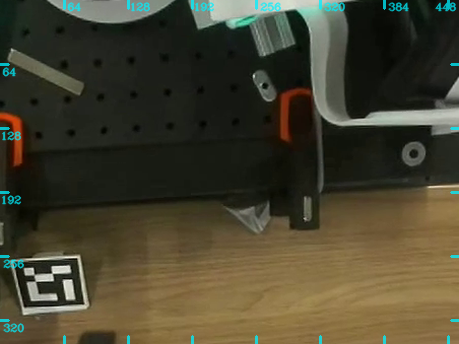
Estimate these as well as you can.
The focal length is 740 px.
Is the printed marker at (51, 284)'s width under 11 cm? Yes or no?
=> yes
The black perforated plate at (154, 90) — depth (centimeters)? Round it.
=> 58
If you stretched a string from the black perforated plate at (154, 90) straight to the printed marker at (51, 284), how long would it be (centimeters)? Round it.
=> 23
